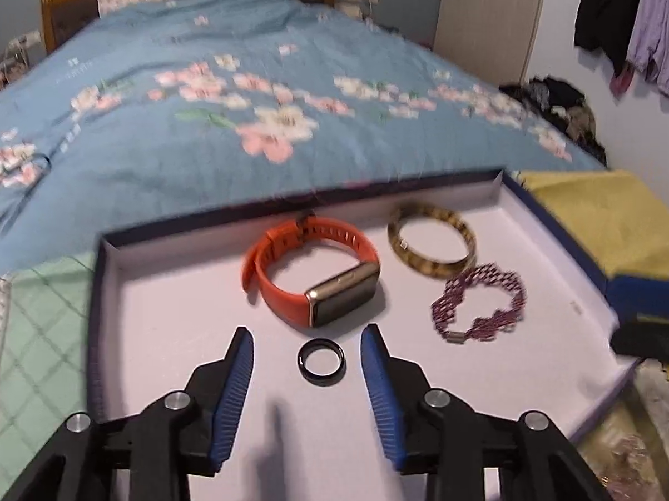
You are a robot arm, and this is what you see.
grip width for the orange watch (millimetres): 65
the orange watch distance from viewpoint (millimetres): 160
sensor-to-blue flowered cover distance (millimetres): 528
